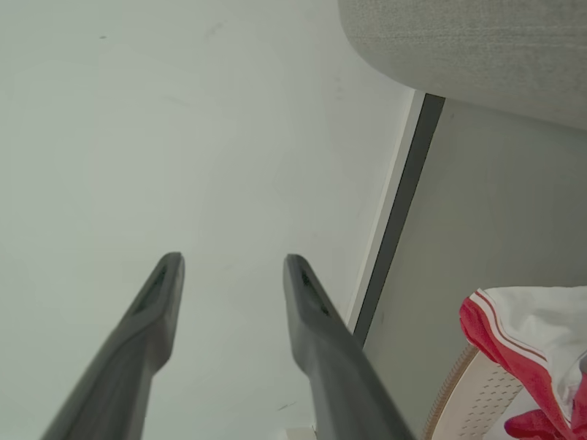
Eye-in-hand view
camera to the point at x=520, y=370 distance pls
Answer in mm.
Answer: 377 mm
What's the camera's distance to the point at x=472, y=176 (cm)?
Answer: 66.2 cm
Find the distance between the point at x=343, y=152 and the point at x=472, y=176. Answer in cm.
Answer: 22.1 cm
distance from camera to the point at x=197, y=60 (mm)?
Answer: 566 mm
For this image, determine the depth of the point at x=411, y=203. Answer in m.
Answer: 0.807 m
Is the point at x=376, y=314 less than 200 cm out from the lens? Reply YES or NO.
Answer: YES
